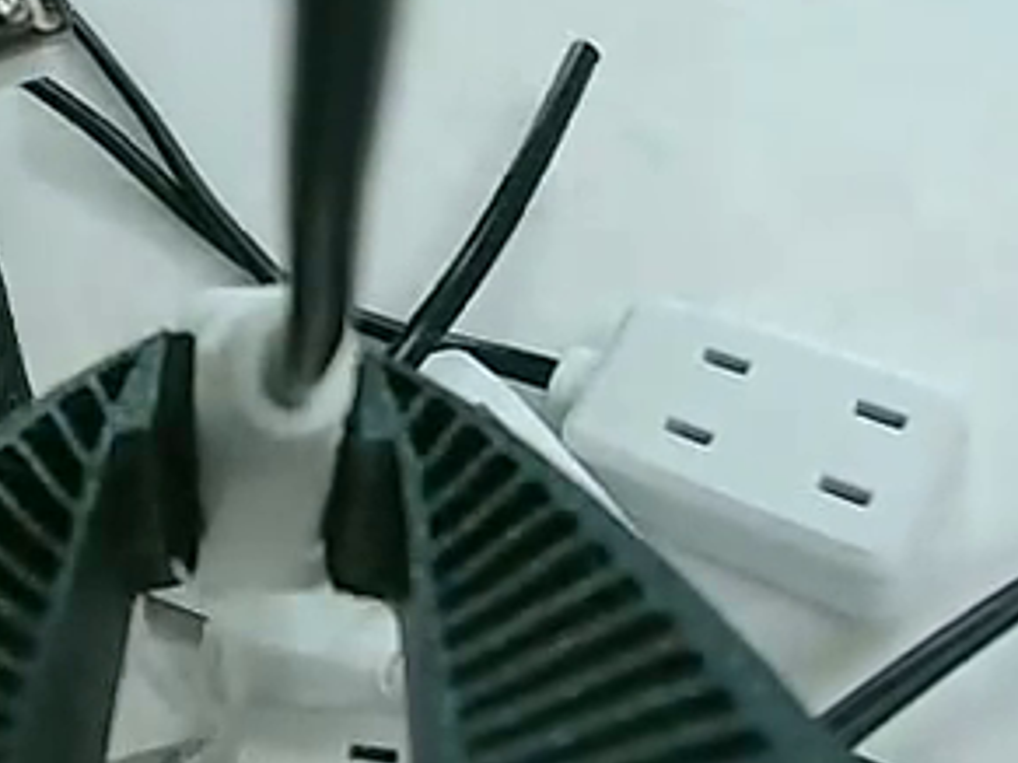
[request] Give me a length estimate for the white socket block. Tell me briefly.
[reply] About 5.7 centimetres, I think.
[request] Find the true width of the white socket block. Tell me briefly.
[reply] Looks like 3.4 centimetres.
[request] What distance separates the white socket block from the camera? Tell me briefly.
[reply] Depth: 21.1 centimetres.
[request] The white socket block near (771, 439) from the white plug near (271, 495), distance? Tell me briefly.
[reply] approx 10.5 centimetres
